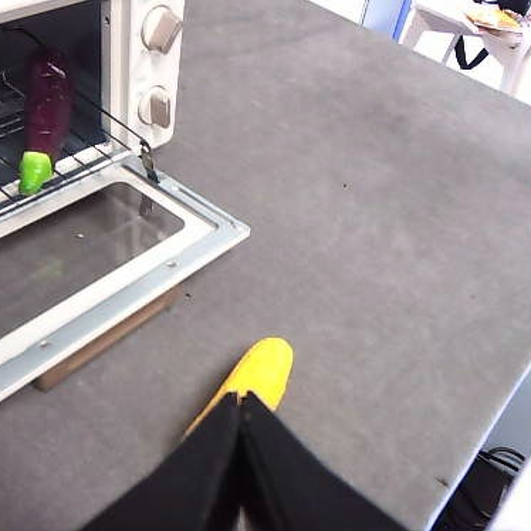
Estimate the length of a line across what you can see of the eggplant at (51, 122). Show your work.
True size ≈ 3.4 cm
Opposite edges: (26, 120), (68, 124)
Apparent size = √((68 - 26)² + (124 - 120)²) = 42 px
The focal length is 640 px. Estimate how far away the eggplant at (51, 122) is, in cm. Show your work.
Depth = focal length · true size / apparent size = 640 · 3.4 / 42 = 51.8 cm
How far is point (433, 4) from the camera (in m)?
1.987
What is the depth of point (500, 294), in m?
0.612
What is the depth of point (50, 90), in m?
0.549
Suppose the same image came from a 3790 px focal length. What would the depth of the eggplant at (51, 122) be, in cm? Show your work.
Depth = focal length · true size / apparent size = 3790 · 3.4 / 42 = 306.8 cm
